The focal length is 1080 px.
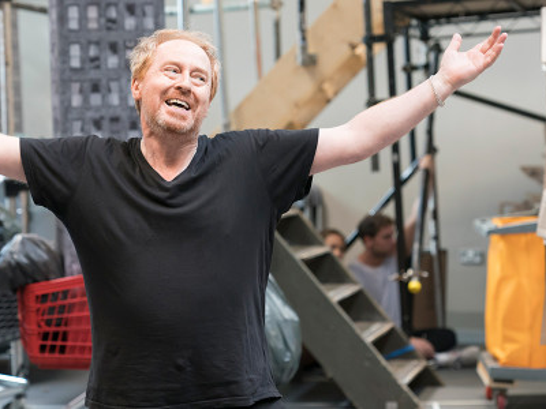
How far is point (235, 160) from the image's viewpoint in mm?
2176

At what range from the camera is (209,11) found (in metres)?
7.82

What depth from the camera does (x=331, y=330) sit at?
207 inches

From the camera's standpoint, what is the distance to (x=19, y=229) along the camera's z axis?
633cm

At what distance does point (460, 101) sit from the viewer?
26.6 ft

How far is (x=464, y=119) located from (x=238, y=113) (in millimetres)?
2106

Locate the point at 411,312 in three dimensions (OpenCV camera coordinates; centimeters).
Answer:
(81, 64, 636)

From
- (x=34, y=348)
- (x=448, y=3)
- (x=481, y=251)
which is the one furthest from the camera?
(x=481, y=251)

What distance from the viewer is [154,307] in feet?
6.74

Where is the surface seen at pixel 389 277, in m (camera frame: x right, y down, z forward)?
(0.72, 0.45, 6.68)

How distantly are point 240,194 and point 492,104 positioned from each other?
4741mm

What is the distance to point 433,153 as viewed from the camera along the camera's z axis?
257 inches

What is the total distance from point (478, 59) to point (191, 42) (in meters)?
0.59

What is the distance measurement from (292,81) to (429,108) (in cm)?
452

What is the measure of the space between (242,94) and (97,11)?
13.1 ft

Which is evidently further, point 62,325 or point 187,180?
point 62,325

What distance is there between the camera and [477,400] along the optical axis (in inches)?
218

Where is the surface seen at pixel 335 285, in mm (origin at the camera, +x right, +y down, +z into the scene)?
(352, 460, 6113)

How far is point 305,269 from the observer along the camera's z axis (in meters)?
5.28

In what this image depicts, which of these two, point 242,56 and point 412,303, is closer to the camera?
point 412,303

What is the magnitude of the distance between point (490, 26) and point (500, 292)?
12.2 ft

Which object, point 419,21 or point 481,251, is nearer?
point 419,21

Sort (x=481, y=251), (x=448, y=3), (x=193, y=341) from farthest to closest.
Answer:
1. (x=481, y=251)
2. (x=448, y=3)
3. (x=193, y=341)
